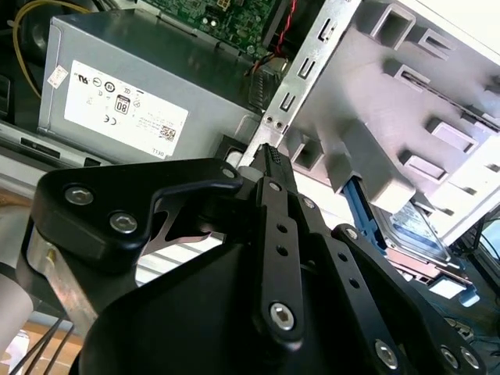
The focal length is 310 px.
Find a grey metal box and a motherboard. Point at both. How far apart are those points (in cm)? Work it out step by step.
Grey metal box: at (188, 77), depth ≈ 20.1 cm
Motherboard: at (237, 23), depth ≈ 30.1 cm
Gap across the image ≈ 9.3 cm
Depth gap = 30.1 − 20.1 = 10.0 cm
Distance = √(gap across the image² + depth gap²) = √(9.3² + 10.0²) = 13.7 cm
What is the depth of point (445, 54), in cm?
29.7
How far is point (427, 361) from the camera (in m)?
0.07
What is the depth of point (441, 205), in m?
0.42
